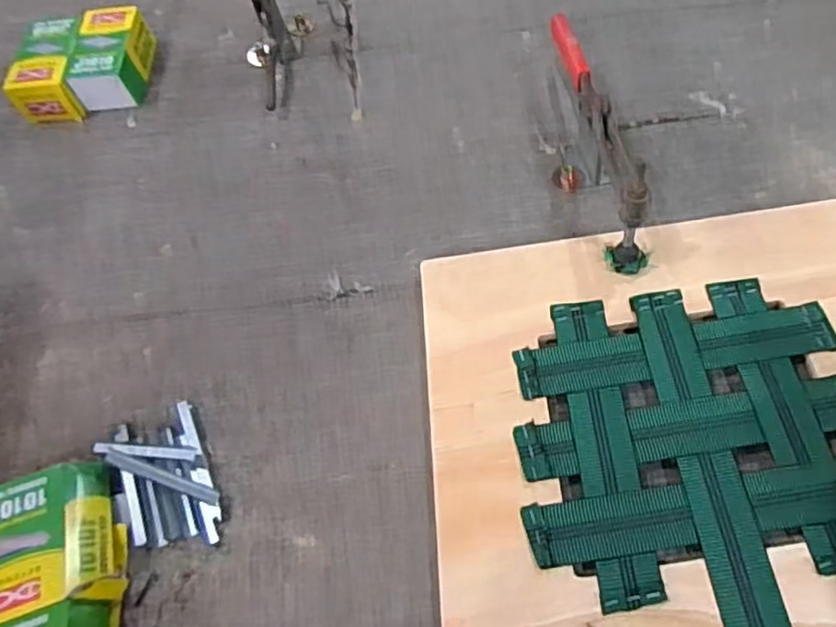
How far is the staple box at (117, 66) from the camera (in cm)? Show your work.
Edge pixels: (110, 7), (110, 111)
Real span ≈ 12.5 cm
Span in pixels = 111 − 7 = 104 px
Focal length ≈ 670 px
Distance from the camera = focal length × real span / span in pixels = 670 × 12.5 / 104 = 80.5 cm
